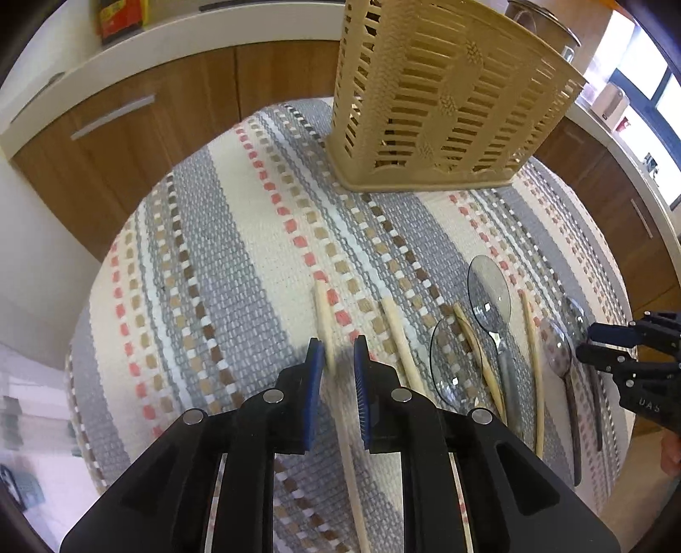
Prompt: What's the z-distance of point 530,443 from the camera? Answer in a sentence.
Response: It's roughly 0.117 meters from the lens.

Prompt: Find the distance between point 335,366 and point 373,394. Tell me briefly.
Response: About 0.049 meters, straight-line.

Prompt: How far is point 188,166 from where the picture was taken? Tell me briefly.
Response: Close to 0.169 meters.

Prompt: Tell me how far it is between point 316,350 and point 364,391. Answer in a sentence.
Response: My estimate is 0.034 meters.

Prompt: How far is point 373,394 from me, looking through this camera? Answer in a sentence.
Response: It's 0.081 meters away.

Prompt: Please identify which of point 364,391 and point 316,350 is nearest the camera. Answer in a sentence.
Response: Point 364,391 is in front.

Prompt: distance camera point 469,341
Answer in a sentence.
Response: It's 0.138 meters away.

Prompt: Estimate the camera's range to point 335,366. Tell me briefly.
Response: 0.128 meters, roughly.

